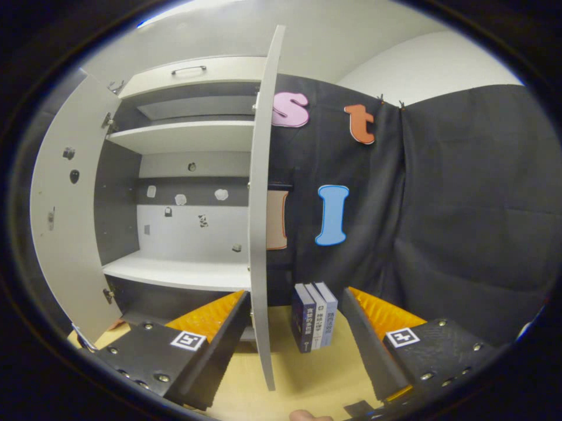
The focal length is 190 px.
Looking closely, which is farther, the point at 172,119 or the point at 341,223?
the point at 341,223

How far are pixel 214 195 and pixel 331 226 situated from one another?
543 millimetres

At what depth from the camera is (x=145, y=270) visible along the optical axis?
458 millimetres

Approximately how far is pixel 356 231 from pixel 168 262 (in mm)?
845

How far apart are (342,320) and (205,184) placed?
35.52 inches

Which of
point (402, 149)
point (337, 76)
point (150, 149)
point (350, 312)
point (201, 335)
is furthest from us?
point (337, 76)

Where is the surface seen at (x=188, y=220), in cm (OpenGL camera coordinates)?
(-35.1, -3.9, -65.0)

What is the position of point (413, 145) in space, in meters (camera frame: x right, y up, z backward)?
(0.668, 0.387, -0.725)

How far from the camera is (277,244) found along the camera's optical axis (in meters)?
0.804

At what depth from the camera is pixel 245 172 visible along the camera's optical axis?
2.359ft

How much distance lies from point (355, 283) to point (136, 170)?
1186 millimetres

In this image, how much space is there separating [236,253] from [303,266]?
1.126ft

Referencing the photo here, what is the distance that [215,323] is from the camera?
90 mm

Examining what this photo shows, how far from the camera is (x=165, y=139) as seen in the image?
18.54 inches

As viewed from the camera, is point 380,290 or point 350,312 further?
point 380,290

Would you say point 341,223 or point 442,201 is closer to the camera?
point 442,201

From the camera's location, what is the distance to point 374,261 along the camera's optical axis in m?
0.867

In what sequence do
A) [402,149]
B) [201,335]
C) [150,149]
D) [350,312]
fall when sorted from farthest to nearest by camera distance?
1. [402,149]
2. [150,149]
3. [350,312]
4. [201,335]

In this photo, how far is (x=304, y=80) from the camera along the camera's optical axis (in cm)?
78.3

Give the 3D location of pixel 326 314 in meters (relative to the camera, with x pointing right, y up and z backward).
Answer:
(0.147, -0.393, -0.518)

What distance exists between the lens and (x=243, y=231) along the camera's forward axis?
737mm

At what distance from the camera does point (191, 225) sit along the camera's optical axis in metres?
0.656

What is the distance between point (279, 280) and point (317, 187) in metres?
0.527
